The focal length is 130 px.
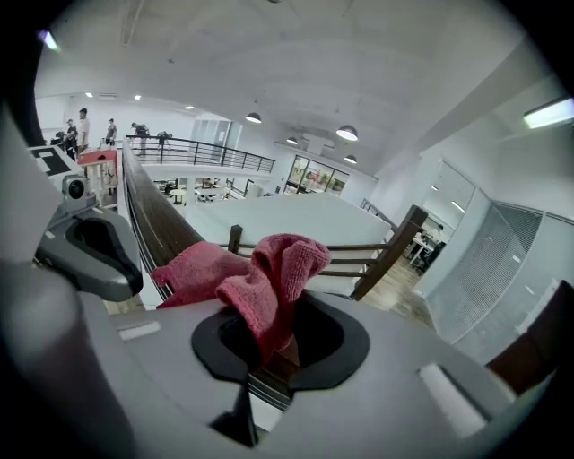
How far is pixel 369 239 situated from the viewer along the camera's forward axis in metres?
1.253

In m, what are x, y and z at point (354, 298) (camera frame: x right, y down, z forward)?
(0.801, 0.874, 1.350)

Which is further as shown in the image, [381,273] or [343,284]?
[343,284]

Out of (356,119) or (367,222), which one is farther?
(356,119)

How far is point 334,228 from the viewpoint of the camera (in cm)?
140.8

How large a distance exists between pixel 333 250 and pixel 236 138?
5.817m

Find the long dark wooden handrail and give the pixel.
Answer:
(154, 222)

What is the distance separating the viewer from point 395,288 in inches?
71.30

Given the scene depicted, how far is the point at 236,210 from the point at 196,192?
3804 mm

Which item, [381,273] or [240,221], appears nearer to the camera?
[381,273]

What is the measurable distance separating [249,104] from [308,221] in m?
5.182

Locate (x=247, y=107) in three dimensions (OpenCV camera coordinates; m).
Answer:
(-1.408, -4.252, 3.983)

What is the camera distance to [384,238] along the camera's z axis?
119.9 centimetres

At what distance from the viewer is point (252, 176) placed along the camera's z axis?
21.437ft

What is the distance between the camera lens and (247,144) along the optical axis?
5520mm

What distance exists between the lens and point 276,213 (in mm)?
1725

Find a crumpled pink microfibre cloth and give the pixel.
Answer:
(265, 280)

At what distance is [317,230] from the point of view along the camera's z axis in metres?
1.512

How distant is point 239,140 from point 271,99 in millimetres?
2150
